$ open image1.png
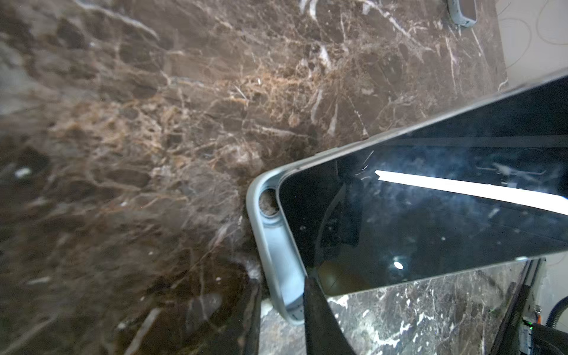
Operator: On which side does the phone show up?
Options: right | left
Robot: right
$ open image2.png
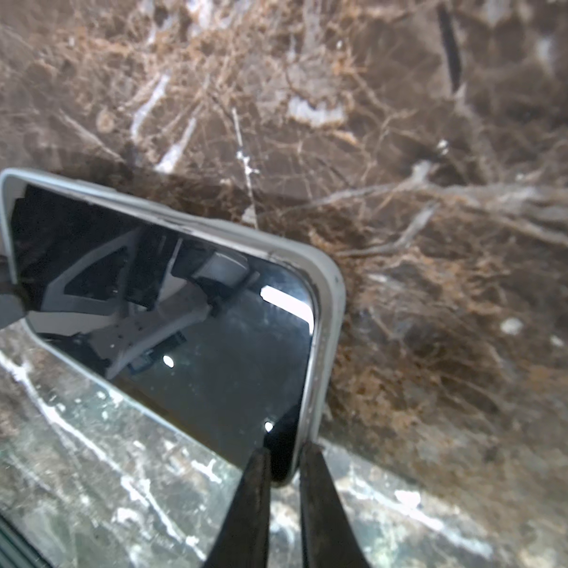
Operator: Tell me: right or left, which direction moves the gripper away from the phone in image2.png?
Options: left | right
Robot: right
